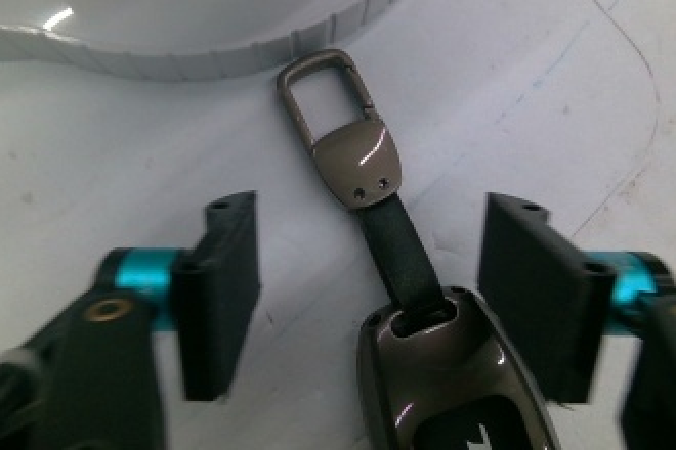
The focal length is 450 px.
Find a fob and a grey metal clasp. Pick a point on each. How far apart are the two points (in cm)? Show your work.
Fob: at (449, 393), depth ≈ 9.8 cm
Grey metal clasp: at (355, 158), depth ≈ 11.1 cm
Gap across the image ≈ 5.7 cm
Depth gap = 11.1 − 9.8 = 1.3 cm
Total distance = √(gap across the image² + depth gap²) = √(5.7² + 1.3²) = 5.8 cm
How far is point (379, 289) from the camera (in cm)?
11.7
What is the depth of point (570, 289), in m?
0.068
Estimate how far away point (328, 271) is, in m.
0.117
